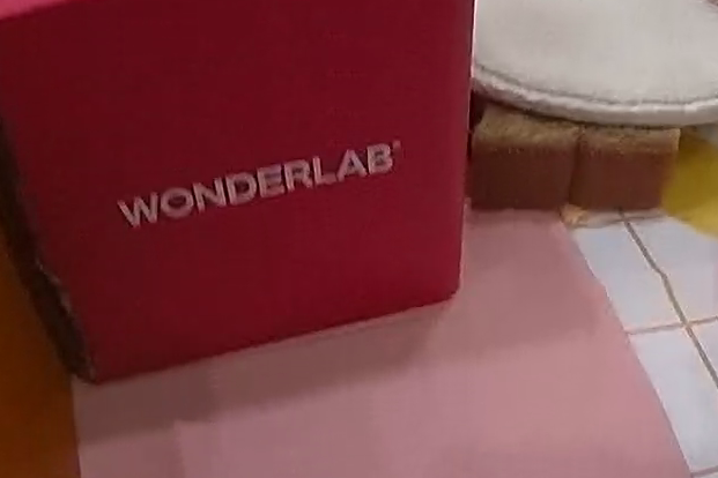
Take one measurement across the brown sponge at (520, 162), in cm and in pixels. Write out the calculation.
Real span: about 3.1 cm
Opposite edges: (513, 209), (529, 115)
Apparent span = sqrt((529 - 513)^2 + (209 - 115)^2) = 95 px
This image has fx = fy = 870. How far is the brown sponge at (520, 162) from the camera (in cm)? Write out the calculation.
Depth = focal length * real span / apparent span = 870 * 3.1 / 95 = 28.4 cm
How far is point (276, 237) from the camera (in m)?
0.215
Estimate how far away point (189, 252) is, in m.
0.208
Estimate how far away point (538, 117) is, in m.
0.265
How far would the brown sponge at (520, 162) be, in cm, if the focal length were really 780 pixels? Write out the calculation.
Depth = focal length * real span / apparent span = 780 * 3.1 / 95 = 25.5 cm
